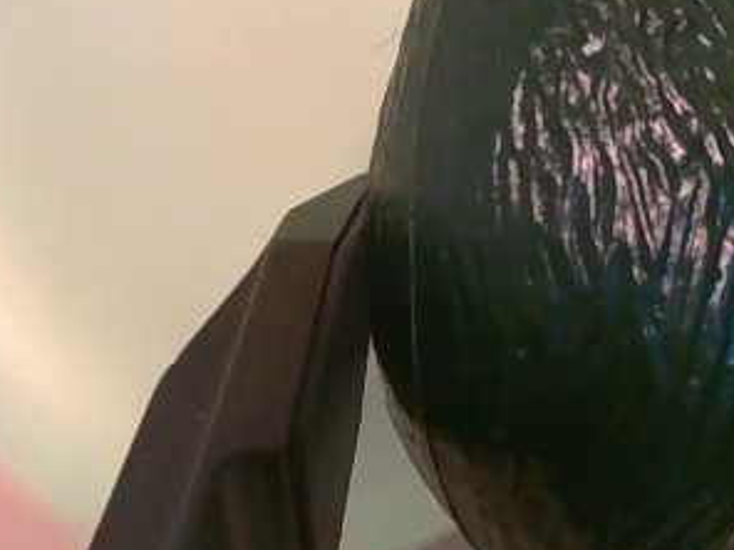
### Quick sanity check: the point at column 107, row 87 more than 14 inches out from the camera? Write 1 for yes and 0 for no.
0

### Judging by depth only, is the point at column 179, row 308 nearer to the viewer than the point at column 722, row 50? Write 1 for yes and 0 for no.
0

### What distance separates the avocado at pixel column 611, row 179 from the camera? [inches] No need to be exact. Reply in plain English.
Seen from the camera, the avocado at pixel column 611, row 179 lies at a depth of 3 inches.

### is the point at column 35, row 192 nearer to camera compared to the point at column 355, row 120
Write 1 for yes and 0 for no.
0

